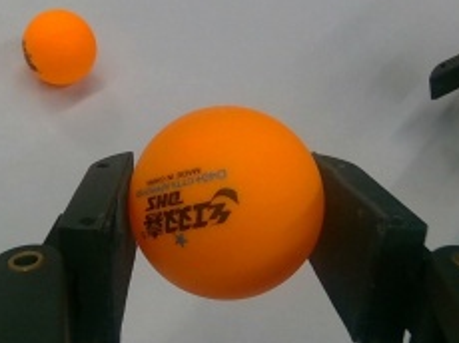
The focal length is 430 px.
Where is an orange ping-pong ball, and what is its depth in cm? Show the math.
Pixel: (226, 200)
Opposite edges: (157, 133), (294, 270)
Size in pixels = sqrt((294 - 157)**2 + (270 - 133)**2) = 194 px
Actual size ~ 4.0 cm
Distance from the camera = focal length * actual size / size in pixels = 430 * 4.0 / 194 = 8.9 cm
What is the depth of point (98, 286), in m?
0.078
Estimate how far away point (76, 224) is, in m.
0.076
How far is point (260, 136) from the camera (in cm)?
8.8
